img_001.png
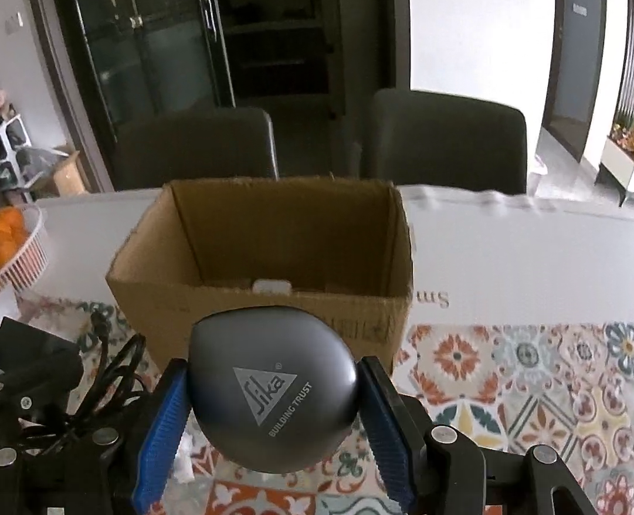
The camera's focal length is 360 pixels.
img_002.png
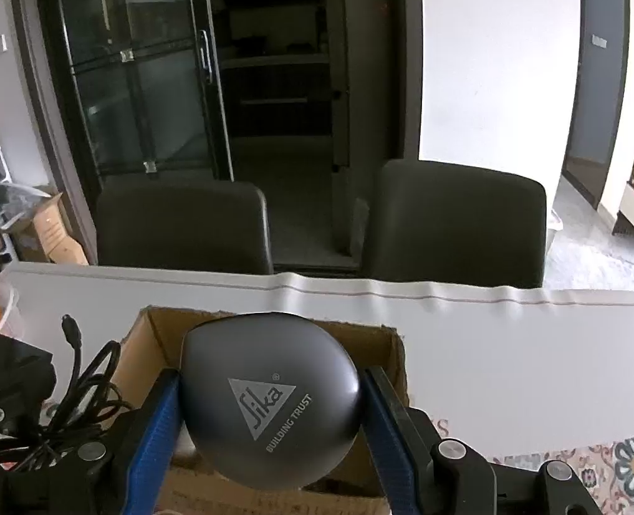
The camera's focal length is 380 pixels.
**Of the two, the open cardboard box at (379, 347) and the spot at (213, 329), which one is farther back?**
It would be the open cardboard box at (379, 347).

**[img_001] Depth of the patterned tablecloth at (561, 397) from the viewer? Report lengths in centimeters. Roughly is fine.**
It's about 31 centimeters away.

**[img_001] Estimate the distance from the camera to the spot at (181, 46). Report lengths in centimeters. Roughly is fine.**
Approximately 127 centimeters.

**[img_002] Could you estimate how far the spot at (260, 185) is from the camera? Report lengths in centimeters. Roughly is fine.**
252 centimeters from the camera.

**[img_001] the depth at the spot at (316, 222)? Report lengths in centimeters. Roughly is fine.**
The spot at (316, 222) sits about 37 centimeters away.

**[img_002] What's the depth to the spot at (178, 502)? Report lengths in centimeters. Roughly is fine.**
About 27 centimeters.

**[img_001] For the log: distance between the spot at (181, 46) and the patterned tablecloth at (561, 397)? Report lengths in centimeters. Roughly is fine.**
Somewhere around 165 centimeters.

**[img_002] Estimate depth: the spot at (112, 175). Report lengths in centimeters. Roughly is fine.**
Depth: 160 centimeters.

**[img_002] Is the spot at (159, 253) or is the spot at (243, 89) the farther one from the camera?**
The farther one is the spot at (243, 89).

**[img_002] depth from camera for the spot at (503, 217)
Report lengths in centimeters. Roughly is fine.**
That's 71 centimeters.

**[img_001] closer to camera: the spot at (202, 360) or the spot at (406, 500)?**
The spot at (406, 500) is closer to the camera.

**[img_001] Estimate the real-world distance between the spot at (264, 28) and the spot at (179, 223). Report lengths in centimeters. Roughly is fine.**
About 292 centimeters apart.

